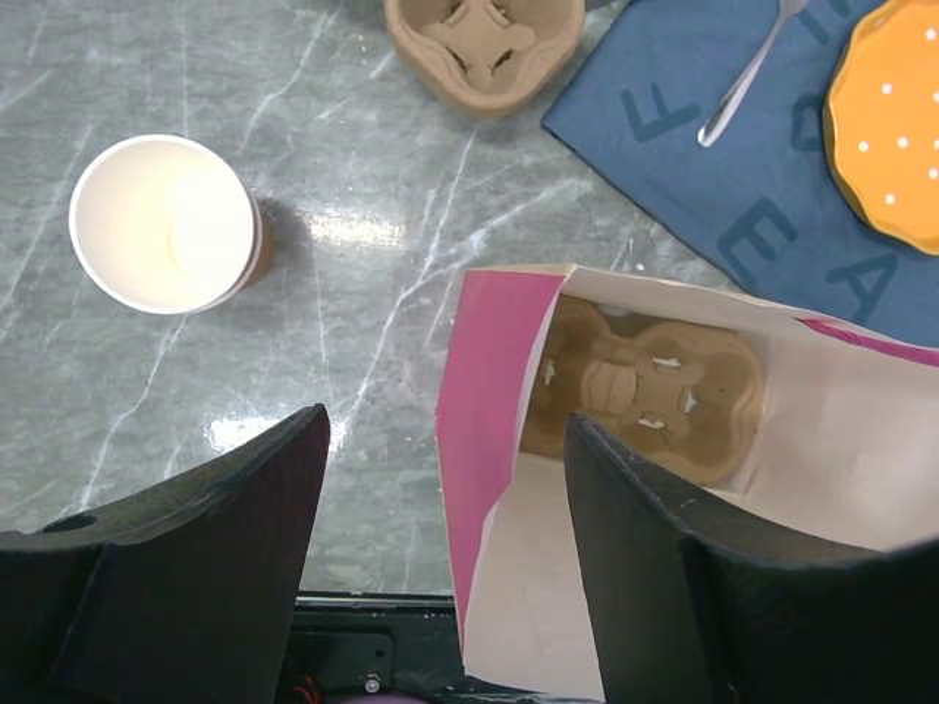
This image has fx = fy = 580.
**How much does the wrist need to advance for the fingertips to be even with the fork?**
31.2 centimetres

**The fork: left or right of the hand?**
right

